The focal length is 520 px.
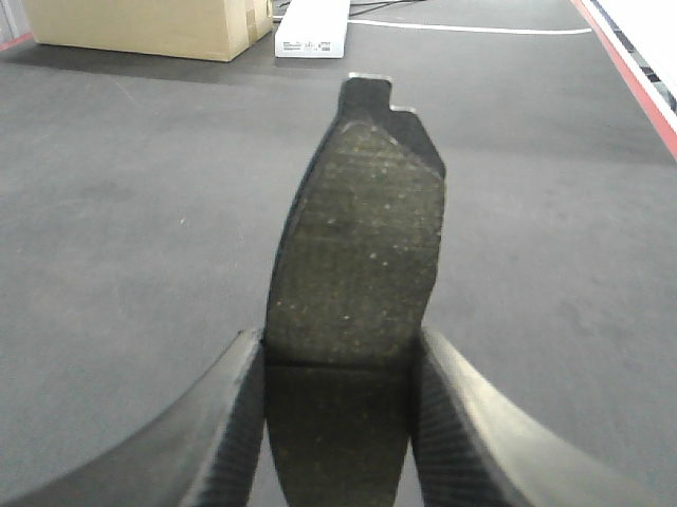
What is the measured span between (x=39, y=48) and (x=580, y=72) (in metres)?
1.085

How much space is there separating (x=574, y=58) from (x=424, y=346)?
3.614 feet

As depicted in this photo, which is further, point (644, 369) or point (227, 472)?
point (644, 369)

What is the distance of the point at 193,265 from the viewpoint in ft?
1.739

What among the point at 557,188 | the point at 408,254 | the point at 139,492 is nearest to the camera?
the point at 139,492

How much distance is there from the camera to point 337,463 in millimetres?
143

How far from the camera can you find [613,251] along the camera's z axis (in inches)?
21.91

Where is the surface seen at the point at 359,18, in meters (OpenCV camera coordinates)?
(0.054, -0.536, 1.284)

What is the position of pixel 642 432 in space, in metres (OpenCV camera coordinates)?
(0.222, 0.143, 0.383)

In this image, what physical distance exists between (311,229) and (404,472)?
0.288 meters

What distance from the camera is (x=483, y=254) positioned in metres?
0.551

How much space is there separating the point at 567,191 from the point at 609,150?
0.495 ft

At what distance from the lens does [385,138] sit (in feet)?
0.387

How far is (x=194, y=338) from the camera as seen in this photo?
0.453 metres

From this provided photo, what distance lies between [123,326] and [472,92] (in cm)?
70.6

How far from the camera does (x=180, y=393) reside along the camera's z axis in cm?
40.7

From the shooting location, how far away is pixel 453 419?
3.55 inches

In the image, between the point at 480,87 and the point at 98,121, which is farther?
the point at 480,87

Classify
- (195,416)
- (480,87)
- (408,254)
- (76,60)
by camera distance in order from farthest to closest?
(76,60) > (480,87) > (408,254) > (195,416)

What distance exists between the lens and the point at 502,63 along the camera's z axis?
3.368 ft

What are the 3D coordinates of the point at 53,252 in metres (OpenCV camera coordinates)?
(-0.295, 0.017, 0.547)

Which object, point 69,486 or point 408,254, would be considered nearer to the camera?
point 69,486

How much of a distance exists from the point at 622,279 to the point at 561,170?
0.225 meters
